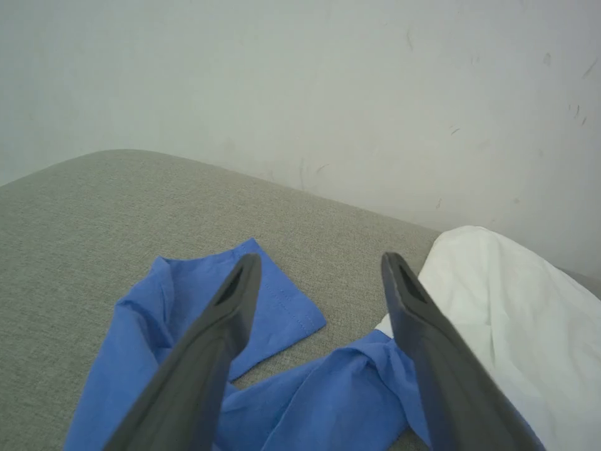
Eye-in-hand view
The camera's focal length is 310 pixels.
If you stretched a string from the surface at x=47, y=170 straight to the surface at x=236, y=135, how long would it be, in millimeters? About 289 mm
What's the camera depth reading for the surface at x=340, y=422, in millimeters? About 156 mm
Along the camera's depth axis, how much farther is the surface at x=322, y=109 than the surface at x=126, y=273, in millimeters? About 276 mm
Range to the surface at x=236, y=135, in millimeters? About 595 mm
What distance separates the surface at x=47, y=170 from the camera, in millimeters? About 403 mm
